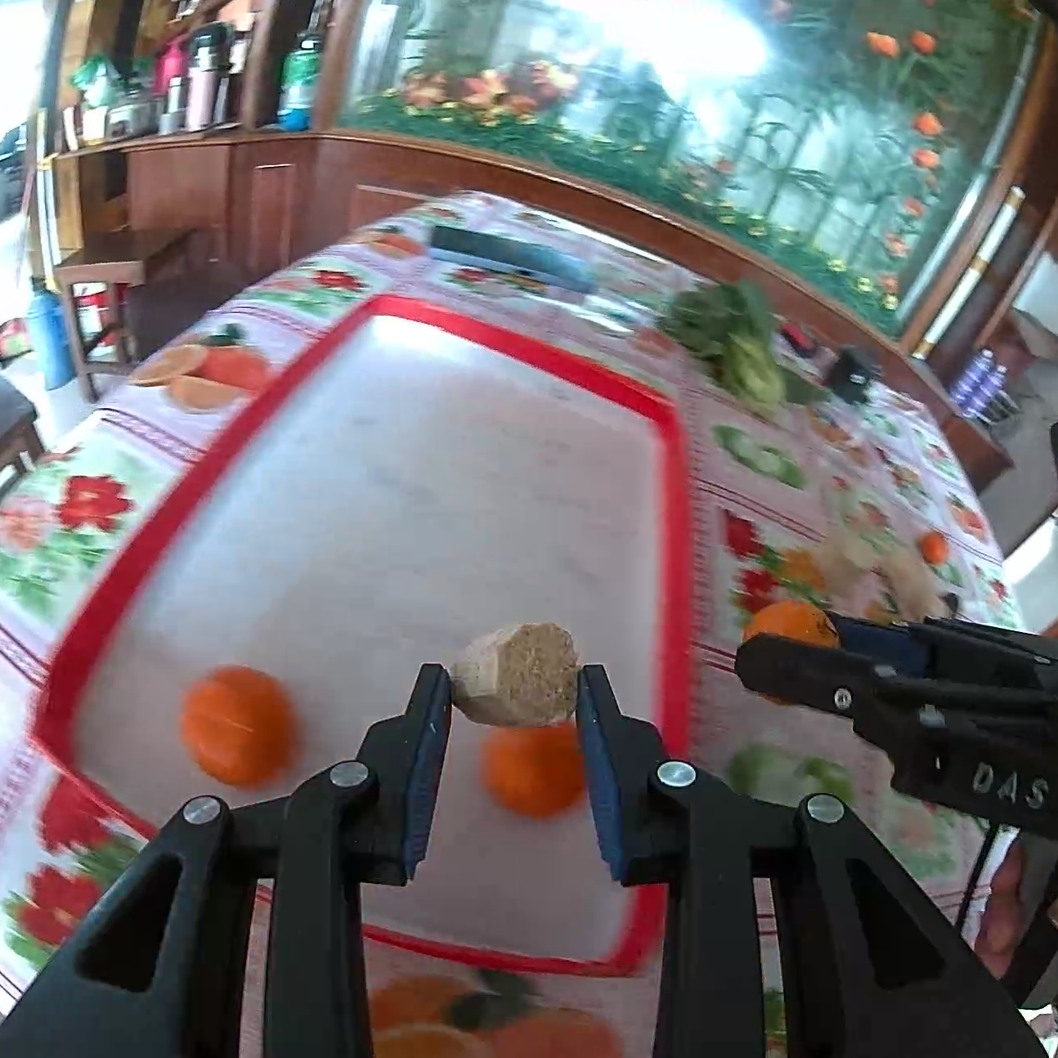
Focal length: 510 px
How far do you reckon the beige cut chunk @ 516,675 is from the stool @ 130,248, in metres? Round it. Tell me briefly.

About 1.49 metres, straight-line.

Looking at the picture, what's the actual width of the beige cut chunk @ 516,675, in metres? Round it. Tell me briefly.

Maybe 0.03 metres.

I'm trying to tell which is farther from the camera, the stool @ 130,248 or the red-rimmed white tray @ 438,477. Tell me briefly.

The stool, I'd say.

